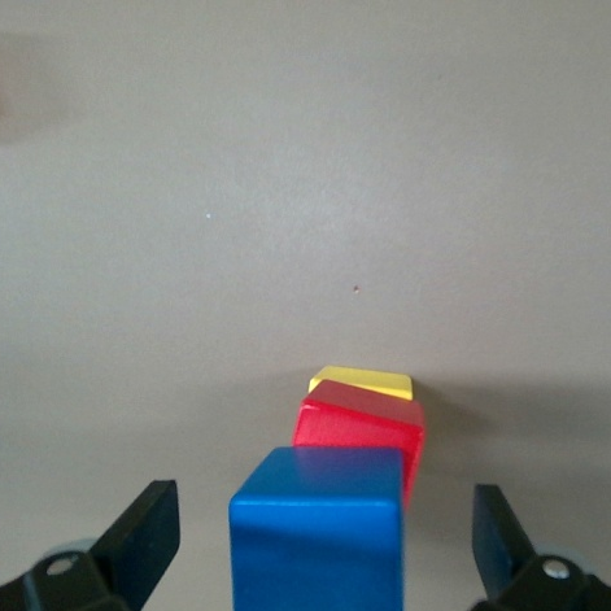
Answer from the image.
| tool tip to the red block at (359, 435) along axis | 2.8 cm |
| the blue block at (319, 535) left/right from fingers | left by 0.2 cm |
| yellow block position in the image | (359, 382) |
